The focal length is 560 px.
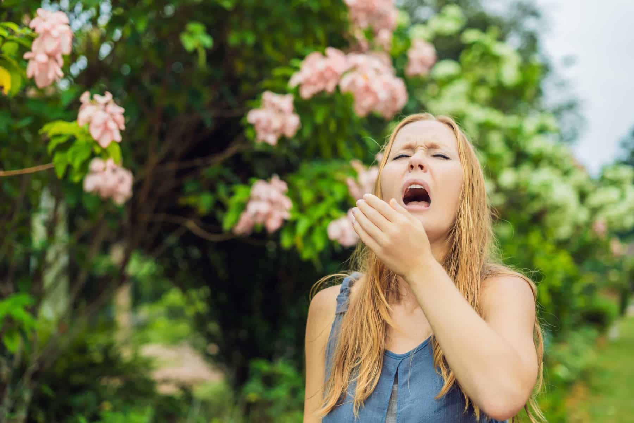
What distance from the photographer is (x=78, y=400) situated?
140 inches

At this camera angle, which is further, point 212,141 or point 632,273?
point 632,273

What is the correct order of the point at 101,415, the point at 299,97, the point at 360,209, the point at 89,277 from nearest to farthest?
the point at 360,209, the point at 299,97, the point at 101,415, the point at 89,277

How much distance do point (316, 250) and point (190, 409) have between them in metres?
2.20

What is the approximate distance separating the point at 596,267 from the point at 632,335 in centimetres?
494

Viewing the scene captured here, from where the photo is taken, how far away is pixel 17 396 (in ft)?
9.98

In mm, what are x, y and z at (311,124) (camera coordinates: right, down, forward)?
(-28, -419, 2723)

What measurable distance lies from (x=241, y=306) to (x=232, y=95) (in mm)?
1831

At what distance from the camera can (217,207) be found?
12.3 ft

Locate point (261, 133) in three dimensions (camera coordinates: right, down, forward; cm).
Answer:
(-26, -37, 266)

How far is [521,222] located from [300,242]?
187 inches

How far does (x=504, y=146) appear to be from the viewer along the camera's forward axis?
22.6ft

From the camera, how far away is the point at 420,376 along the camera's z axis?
4.12 ft

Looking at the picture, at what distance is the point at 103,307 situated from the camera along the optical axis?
3.87m

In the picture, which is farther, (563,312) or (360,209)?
(563,312)

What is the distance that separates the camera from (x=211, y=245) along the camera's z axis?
4473 mm

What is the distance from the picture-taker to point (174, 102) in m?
3.15

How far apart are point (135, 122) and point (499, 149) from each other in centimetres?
477

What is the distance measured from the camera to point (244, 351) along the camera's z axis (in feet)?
15.2

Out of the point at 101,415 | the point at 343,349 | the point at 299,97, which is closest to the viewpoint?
the point at 343,349

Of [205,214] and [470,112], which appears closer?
[205,214]

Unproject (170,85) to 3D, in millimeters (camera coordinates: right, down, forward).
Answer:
(-798, -687, 3070)

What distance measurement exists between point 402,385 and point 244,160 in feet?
9.11
